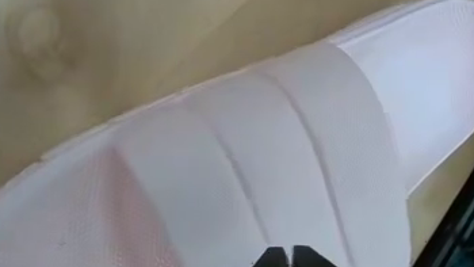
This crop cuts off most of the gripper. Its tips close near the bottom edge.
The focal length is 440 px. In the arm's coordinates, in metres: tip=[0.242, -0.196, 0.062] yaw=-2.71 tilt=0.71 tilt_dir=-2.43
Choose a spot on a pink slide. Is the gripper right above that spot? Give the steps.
Pink slide: pixel (232, 197)
Where the gripper would land: (150, 218)
Gap right in the image ≈ -0.005 m (measured in the arm's xy plane; from this camera angle, the point appears right of the landing spot)
Gap up in the image ≈ 0.016 m
Image right, in the arm's axes = (cos(yaw), sin(yaw)) = (cos(-2.71), sin(-2.71)) = (-0.908, -0.418)
Image up, in the arm's axes = (-sin(yaw), cos(yaw)) = (0.418, -0.908)
Move = gap right × image right + gap up × image up = -0.005 × (-0.908, -0.418) + 0.016 × (0.418, -0.908) = (0.011, -0.012) m
Goal = tip + move = (0.242, -0.196) + (0.011, -0.012) = (0.253, -0.208) m
Distance to move = √(0.011² + (-0.012)²) = 0.016 m
Lined up (within 0.02 m)? 0.016 < 0.02, so yes
